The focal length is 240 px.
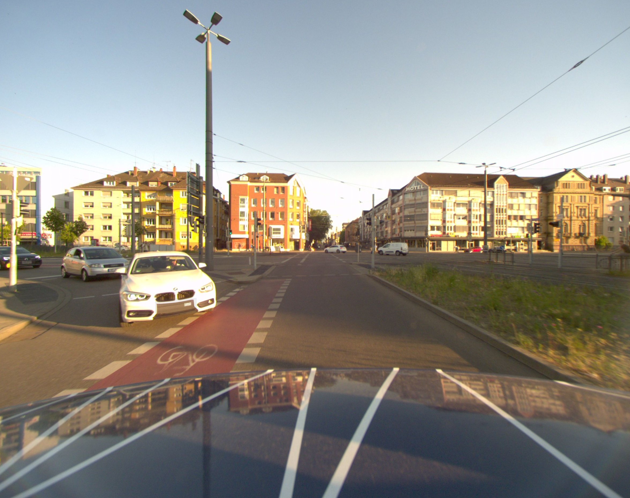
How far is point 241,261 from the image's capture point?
866 inches

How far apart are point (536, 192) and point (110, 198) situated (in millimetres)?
107099

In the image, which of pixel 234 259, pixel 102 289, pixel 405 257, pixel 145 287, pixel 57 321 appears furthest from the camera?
pixel 405 257

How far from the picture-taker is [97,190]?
58.6 m

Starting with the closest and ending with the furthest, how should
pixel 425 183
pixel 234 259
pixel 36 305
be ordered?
pixel 36 305, pixel 234 259, pixel 425 183

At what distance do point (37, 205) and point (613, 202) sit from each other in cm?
14755

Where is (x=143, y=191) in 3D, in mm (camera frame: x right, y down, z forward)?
(-42150, -13998, 59309)

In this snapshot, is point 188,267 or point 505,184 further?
point 505,184

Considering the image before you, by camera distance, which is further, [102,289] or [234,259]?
[234,259]

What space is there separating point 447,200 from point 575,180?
116 ft

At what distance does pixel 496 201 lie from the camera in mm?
62130

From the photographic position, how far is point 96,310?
6.69m

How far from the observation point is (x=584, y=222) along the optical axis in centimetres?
6459

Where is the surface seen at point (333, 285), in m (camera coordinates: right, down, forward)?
(0.72, 1.40, 9.46)

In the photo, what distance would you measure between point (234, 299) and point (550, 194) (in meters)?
88.3

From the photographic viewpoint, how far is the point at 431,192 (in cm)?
6149

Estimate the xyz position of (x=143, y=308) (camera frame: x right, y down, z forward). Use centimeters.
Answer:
(-315, 109, 446)

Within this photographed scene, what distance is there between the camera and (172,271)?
668cm

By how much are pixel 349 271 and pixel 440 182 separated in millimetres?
61713

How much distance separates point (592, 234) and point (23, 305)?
9992 centimetres

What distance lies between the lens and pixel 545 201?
215 feet

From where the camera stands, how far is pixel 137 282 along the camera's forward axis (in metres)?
5.30
